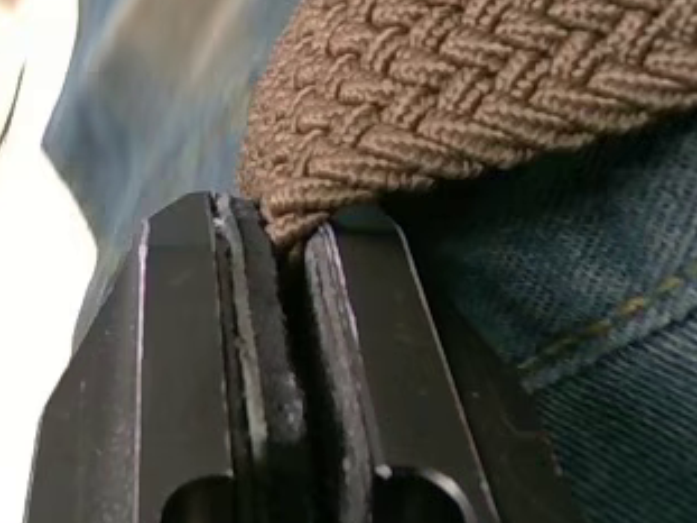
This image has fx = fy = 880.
The surface at [668, 447] appears at a camera distance of 0.08 m.
By my estimate, the surface at [222, 396] is 0.06 m from the camera.
The z-distance from the camera to the surface at [279, 135] is 0.09 m.
The Euclidean distance from the surface at [686, 472] to the surface at [222, 396] measures 0.04 m.
Between the surface at [355, 28] and the surface at [657, 337], the distance is 0.04 m.
The z-distance from the camera to the surface at [657, 337] is 0.08 m.
Seen from the camera, the surface at [350, 160] lies at a depth of 0.08 m.
